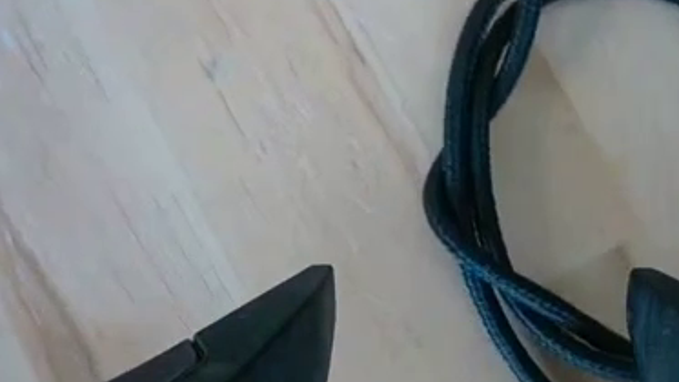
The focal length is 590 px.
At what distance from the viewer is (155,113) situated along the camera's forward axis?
142mm

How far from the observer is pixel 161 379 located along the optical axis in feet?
0.226

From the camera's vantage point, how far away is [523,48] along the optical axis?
0.430 feet

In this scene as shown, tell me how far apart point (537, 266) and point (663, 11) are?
7.6 cm

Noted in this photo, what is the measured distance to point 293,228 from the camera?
136 millimetres

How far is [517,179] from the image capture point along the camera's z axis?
13.6 centimetres

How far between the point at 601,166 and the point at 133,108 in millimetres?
110

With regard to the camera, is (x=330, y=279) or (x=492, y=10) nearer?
(x=330, y=279)

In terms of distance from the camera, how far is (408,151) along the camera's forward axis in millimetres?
138

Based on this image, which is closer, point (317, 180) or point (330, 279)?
point (330, 279)

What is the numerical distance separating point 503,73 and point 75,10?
3.92 inches

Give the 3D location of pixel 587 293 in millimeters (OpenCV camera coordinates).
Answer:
(58, 24, 130)

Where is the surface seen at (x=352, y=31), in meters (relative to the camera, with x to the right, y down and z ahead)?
(0.004, -0.038, 0.144)

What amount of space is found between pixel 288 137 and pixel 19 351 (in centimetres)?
7.1

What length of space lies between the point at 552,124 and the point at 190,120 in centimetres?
8.5

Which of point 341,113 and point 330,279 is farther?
point 341,113

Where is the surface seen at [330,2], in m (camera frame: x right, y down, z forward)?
(-0.002, -0.046, 0.146)

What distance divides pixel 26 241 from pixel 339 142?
70mm

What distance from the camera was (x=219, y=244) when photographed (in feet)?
0.444

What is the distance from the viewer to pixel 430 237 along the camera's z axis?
13.4 cm

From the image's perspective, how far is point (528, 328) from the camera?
12.2 cm
